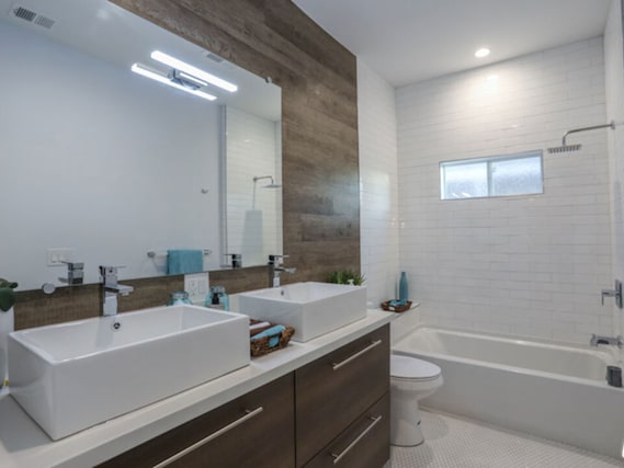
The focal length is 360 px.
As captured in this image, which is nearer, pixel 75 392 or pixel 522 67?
pixel 75 392

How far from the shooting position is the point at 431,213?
3.54 m

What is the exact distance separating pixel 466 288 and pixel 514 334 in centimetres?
55

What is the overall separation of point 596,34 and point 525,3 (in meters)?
0.86

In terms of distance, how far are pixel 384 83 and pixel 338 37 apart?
0.91 metres

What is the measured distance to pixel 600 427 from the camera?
2.18 m

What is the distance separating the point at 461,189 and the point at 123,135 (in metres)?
2.92

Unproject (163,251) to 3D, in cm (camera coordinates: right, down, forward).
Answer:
(-65, 8, 161)

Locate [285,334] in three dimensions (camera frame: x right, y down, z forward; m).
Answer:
(-0.10, 0.40, 1.42)

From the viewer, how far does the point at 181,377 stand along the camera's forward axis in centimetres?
102

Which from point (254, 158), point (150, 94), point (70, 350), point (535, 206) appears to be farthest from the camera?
point (535, 206)

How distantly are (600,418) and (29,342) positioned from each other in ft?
9.70

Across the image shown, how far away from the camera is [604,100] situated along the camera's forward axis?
275cm

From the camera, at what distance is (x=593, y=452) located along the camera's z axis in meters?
2.19

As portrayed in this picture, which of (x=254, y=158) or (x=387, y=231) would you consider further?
(x=387, y=231)

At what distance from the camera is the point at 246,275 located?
6.57 ft

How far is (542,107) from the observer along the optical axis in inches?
117

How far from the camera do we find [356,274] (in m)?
2.80

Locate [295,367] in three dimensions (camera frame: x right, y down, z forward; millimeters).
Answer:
(-57, 479, 1290)

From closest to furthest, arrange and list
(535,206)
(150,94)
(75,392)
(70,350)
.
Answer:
(75,392) → (70,350) → (150,94) → (535,206)

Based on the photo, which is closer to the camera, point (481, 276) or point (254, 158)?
point (254, 158)

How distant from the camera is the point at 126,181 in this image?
1508 millimetres

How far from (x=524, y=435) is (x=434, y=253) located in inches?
64.5
